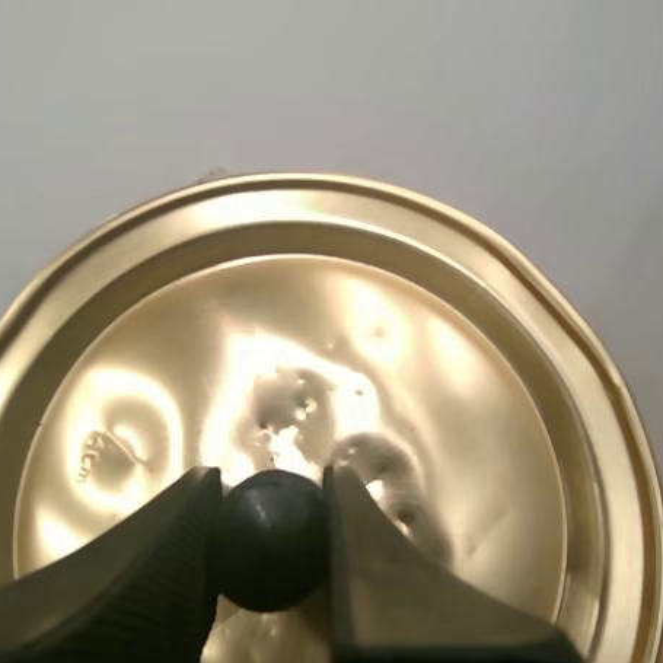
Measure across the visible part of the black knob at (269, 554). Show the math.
Physical span ≈ 2.7 cm
Opposite edges: (269, 471), (269, 611)
Apparent span = 611 − 471 = 140 px
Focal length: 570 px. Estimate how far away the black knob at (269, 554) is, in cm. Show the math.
Distance from the camera = focal length × physical span ÷ apparent span = 570 × 2.7 ÷ 140 = 11.0 cm
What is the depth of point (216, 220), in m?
0.140
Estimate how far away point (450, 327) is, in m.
0.141
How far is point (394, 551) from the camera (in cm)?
8.0
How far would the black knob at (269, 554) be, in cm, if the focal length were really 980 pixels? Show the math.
Distance from the camera = focal length × physical span ÷ apparent span = 980 × 2.7 ÷ 140 = 18.9 cm
